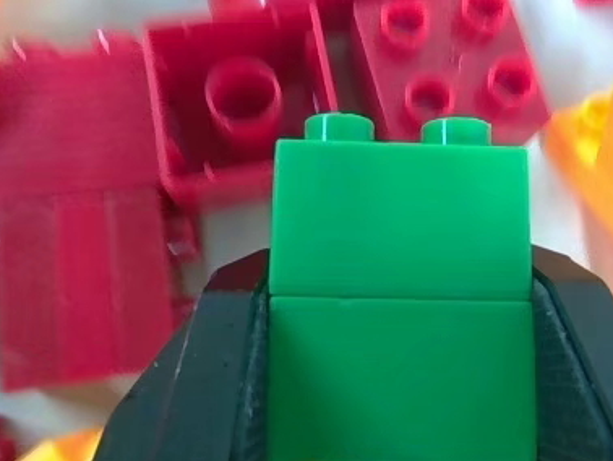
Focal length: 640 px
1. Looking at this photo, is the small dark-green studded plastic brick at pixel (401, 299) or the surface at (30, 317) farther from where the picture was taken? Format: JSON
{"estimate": "surface at (30, 317)"}
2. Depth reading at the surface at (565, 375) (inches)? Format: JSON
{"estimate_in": 2.6}
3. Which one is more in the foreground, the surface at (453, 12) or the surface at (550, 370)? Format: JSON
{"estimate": "surface at (550, 370)"}
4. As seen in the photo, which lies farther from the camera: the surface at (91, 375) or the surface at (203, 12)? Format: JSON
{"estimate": "surface at (203, 12)"}
